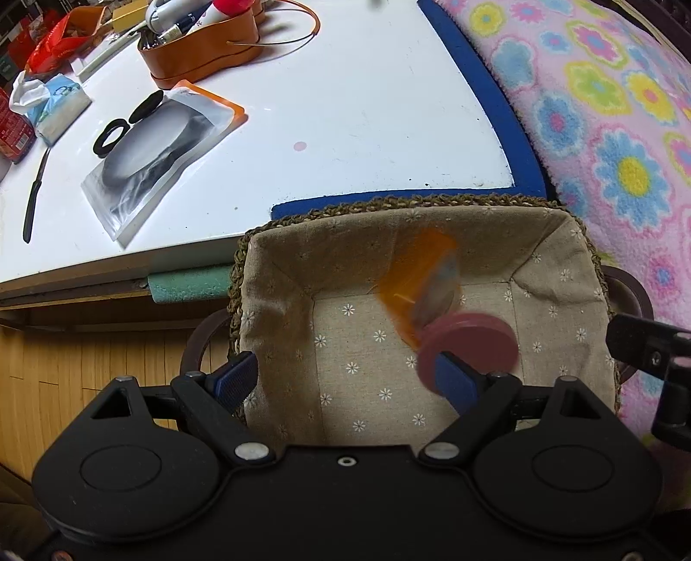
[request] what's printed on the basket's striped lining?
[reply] the lining isn't striped, it's beige with little white daisies on it.
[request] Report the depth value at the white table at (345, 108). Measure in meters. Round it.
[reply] 0.25
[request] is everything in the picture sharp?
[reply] no, the orange item over the basket is blurry, as if it's moving.
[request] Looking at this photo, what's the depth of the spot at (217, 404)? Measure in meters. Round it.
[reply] 0.08
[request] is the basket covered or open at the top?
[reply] open at the top
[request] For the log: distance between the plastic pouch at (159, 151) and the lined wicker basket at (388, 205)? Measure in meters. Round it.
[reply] 0.20
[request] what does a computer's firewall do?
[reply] filters network traffic to block unwanted connections
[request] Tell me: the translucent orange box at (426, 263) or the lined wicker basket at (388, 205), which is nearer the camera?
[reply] lined wicker basket
